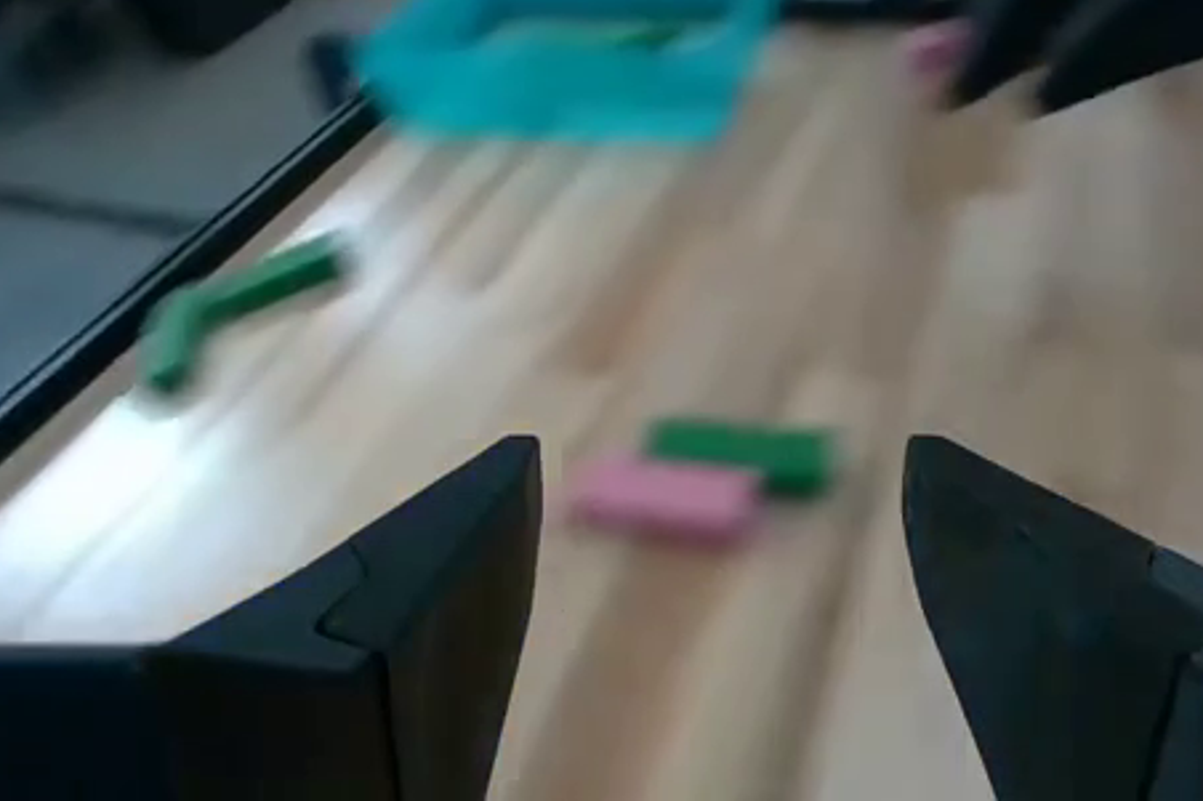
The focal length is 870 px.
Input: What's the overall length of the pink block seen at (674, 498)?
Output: 72mm
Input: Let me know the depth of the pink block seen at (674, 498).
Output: 327mm
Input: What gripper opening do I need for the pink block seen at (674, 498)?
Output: 28mm
